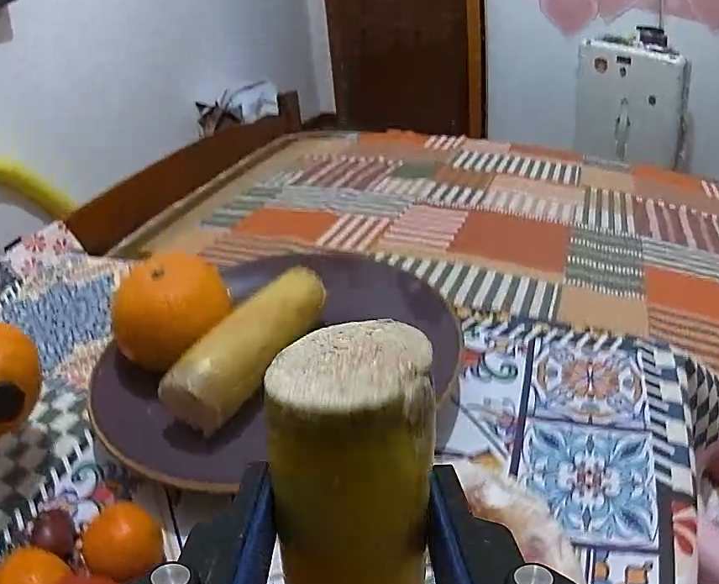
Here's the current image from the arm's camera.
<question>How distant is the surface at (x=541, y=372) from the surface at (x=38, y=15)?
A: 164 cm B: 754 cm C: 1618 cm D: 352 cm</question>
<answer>A</answer>
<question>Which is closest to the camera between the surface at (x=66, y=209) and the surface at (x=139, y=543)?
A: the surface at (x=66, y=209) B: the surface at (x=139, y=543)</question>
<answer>B</answer>
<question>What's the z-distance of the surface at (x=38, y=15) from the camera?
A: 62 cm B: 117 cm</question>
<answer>B</answer>
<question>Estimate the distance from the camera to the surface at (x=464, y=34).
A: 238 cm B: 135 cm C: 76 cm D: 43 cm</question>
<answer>A</answer>
